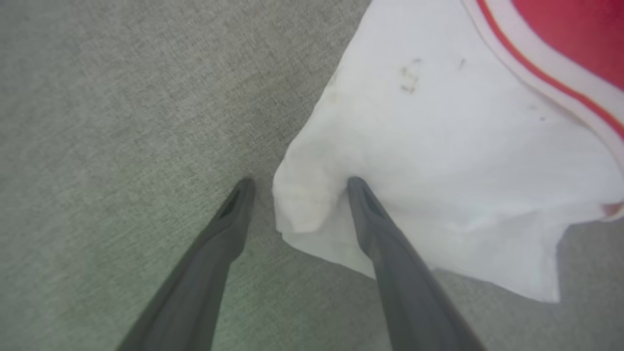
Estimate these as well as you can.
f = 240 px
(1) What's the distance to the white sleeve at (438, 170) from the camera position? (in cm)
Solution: 9.6 cm.
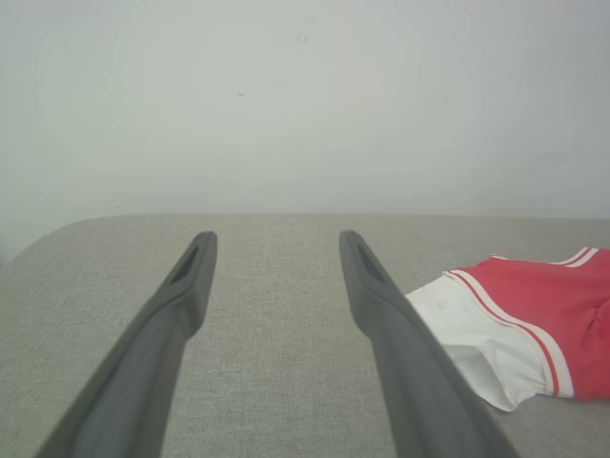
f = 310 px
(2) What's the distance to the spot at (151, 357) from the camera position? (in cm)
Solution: 6.2 cm.
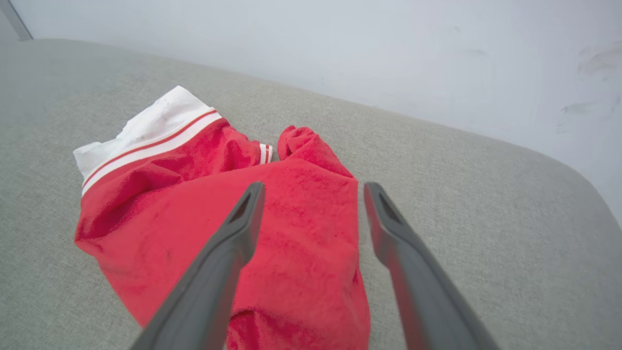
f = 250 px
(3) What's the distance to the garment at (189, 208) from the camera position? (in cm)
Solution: 18.5 cm.
